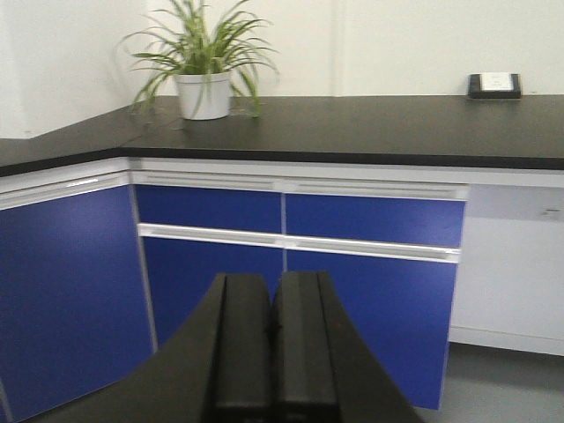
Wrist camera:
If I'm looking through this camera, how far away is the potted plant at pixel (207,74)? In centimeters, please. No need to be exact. approximately 114cm
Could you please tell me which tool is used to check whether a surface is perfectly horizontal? A spirit level.
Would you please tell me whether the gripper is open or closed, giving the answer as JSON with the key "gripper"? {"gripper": "closed"}
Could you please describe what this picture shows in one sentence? The picture shows a dark countertop above blue and white cabinet fronts, with a leafy green plant in a white pot and a small dark object with a pale face on top, and dark gripper fingers in the foreground.
